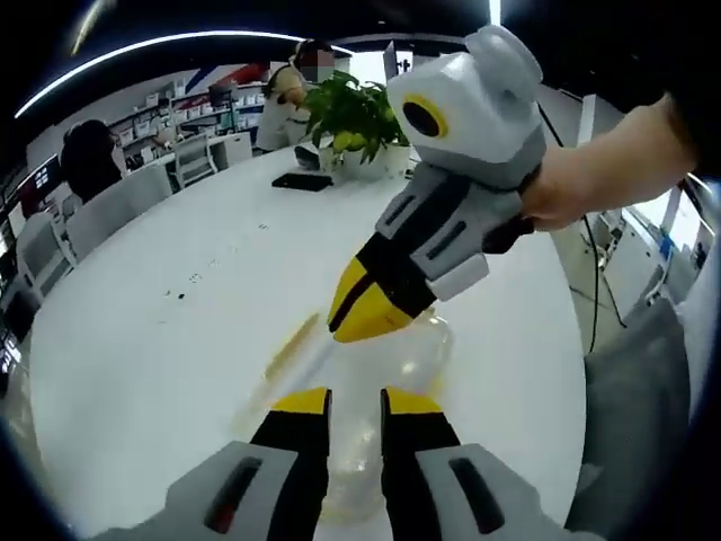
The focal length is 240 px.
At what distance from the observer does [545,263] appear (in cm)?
37.4

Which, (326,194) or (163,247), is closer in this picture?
(163,247)

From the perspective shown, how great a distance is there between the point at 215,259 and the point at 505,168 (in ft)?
1.333

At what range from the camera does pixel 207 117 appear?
3.206 metres

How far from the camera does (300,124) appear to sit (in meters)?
1.132

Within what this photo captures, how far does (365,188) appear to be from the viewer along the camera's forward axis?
58.5cm

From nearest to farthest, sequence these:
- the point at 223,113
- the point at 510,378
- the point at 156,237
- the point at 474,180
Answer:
1. the point at 474,180
2. the point at 510,378
3. the point at 156,237
4. the point at 223,113

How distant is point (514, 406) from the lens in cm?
18.2

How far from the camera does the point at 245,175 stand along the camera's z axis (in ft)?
2.347

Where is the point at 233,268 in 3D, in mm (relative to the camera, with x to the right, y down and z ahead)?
(-191, -16, 336)

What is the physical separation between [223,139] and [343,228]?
2968 millimetres

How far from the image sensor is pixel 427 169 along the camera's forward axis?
142 mm

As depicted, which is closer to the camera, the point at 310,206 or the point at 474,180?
the point at 474,180

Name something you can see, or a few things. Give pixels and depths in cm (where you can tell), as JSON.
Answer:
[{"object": "container", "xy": [377, 383], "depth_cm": 21.4}, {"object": "table", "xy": [147, 327]}]

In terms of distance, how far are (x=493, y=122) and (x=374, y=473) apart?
24.0cm

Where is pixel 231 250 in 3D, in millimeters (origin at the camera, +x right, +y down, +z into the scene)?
(-216, -49, 370)

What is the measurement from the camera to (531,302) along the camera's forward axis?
29.3cm

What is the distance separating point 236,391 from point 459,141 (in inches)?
10.37
